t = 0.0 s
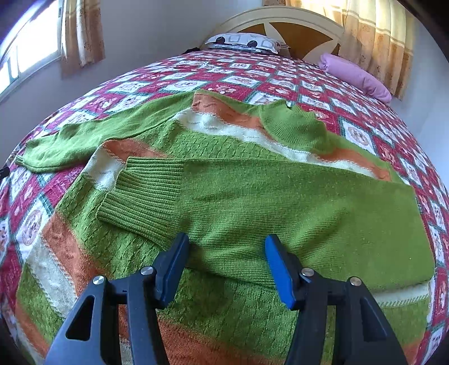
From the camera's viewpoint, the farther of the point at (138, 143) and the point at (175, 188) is the point at (138, 143).
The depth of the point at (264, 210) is 12.1 centimeters.
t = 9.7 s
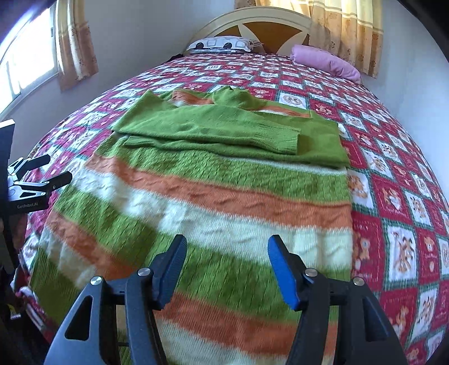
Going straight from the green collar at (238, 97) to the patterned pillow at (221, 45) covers 125.7 centimeters.
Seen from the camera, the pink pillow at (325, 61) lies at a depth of 77.8 centimeters.
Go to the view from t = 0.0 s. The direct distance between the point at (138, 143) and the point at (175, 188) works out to 9.1 centimeters.
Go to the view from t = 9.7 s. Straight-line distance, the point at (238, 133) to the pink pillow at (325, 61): 119.3 centimeters.
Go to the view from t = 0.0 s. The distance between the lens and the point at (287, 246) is 10.6 centimeters.
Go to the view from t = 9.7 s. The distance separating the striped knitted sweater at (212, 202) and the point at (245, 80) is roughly 49.5 centimeters.
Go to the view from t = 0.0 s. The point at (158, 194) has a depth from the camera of 13.1 centimeters.
